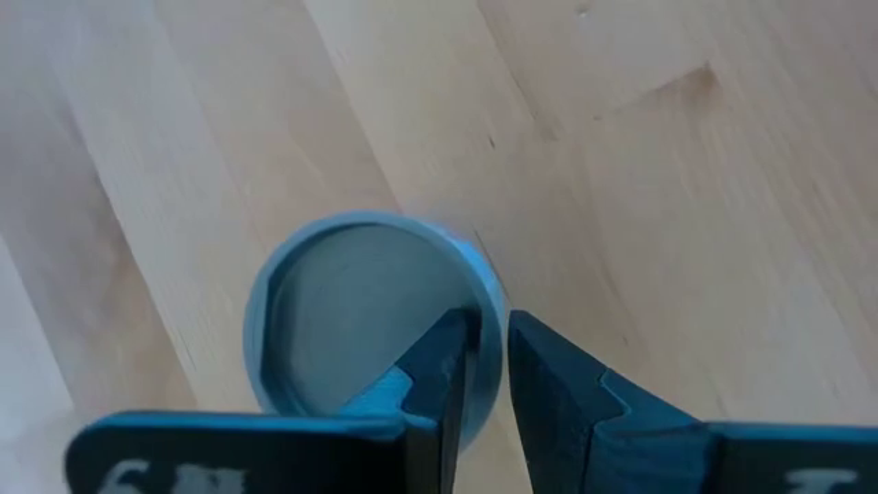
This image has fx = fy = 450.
To be in line with the blue can near (360,313), the fingertips should slide 0.034 meters left.
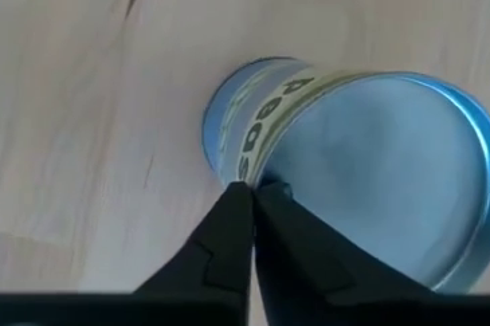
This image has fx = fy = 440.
To be in line with the silver lid near (381,181), the fingertips should slide 0.038 meters right.
